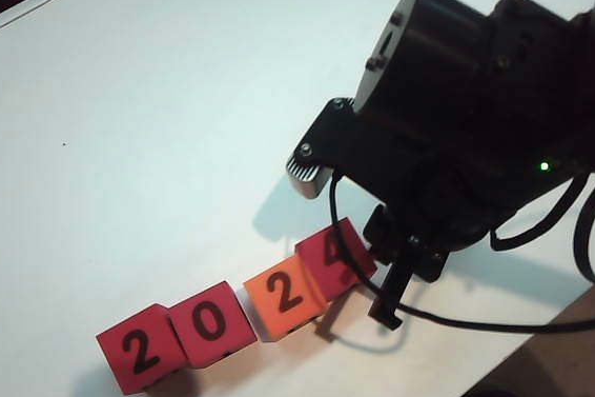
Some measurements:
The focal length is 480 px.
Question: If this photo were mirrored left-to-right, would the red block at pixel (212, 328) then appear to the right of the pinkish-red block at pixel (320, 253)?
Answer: Yes

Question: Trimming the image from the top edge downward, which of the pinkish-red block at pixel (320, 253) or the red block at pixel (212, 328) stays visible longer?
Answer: The red block

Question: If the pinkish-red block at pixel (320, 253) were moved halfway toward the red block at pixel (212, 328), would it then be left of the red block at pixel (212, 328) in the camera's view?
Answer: No

